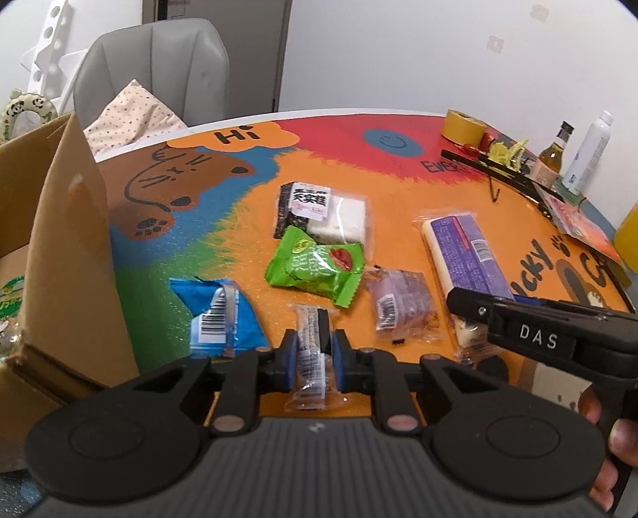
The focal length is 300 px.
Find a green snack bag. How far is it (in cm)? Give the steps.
Pixel: (326, 270)
Endpoints: (275, 252), (361, 278)
Span in the image = sqrt((361 - 275)**2 + (278 - 252)**2) = 90 px
Actual span ~ 5.9 cm
Depth = focal length * actual span / span in the image = 300 * 5.9 / 90 = 19.7 cm
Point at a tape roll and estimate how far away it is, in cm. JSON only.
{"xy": [461, 128], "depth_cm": 44.1}
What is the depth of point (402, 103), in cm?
99.6
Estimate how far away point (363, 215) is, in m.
0.234
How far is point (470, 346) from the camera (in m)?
0.174
